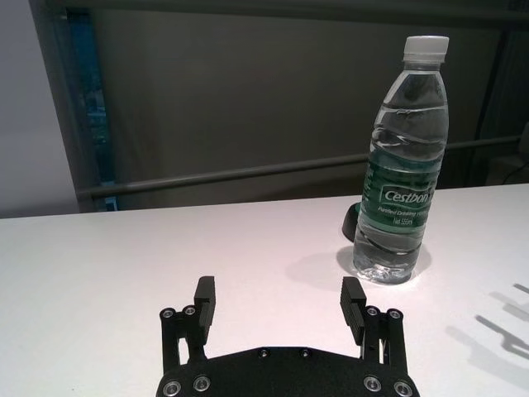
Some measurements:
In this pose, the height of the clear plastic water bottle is 225 mm.
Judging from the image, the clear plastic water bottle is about 227 mm long.
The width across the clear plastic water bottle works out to 61 mm.
